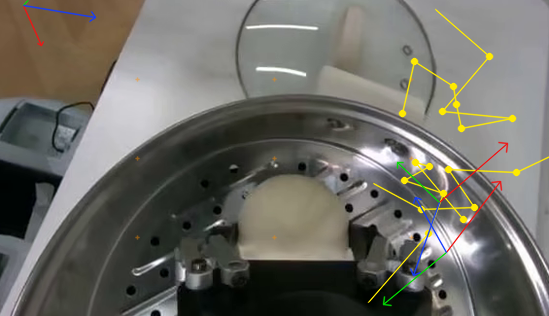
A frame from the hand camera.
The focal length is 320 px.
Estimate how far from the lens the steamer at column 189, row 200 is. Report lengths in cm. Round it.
~25 cm.
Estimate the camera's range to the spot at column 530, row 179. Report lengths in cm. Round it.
~43 cm.
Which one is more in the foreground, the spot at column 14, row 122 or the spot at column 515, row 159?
The spot at column 515, row 159.
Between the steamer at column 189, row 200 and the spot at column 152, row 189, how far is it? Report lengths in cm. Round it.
~3 cm.
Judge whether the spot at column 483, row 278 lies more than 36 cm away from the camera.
No.
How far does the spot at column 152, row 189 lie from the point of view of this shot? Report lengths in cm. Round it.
~24 cm.
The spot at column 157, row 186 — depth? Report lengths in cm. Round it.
~24 cm.
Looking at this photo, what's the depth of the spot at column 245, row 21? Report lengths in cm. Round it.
~44 cm.
